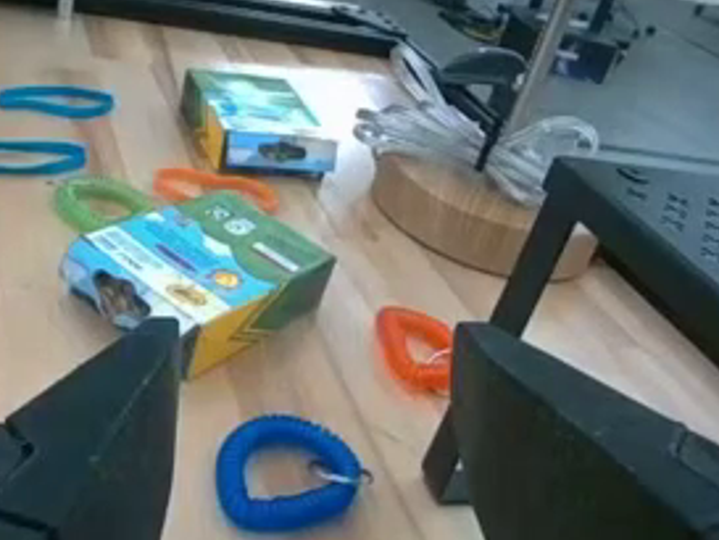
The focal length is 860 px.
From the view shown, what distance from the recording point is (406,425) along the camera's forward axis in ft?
1.175

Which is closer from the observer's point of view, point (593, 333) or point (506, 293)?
point (506, 293)

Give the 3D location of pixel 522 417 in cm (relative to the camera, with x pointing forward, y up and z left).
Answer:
(8.8, -1.4, -1.6)

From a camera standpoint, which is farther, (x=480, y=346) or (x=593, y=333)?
(x=593, y=333)

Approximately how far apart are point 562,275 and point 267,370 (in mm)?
221

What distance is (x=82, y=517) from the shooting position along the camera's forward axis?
6.3cm

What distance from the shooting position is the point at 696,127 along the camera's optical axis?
3.957m

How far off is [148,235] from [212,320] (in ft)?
0.202

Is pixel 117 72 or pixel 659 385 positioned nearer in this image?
pixel 659 385

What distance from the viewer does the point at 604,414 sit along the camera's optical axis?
82 millimetres

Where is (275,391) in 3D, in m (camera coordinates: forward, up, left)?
(0.350, -0.049, 0.035)

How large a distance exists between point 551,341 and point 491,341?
1.185ft

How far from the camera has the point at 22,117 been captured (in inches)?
19.19

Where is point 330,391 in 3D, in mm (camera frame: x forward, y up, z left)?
(362, -50, 13)

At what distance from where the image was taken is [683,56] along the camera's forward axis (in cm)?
504.1

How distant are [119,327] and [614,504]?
303mm

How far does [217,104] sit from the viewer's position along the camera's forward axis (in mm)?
517

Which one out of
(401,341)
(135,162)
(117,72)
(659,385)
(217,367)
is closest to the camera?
(217,367)

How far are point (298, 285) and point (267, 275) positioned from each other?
0.056 ft

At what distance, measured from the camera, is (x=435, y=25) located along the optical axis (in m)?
4.173

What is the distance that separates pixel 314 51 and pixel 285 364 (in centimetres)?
47.4

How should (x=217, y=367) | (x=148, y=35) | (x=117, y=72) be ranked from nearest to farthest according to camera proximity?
(x=217, y=367)
(x=117, y=72)
(x=148, y=35)

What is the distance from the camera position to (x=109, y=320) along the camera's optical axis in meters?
0.341
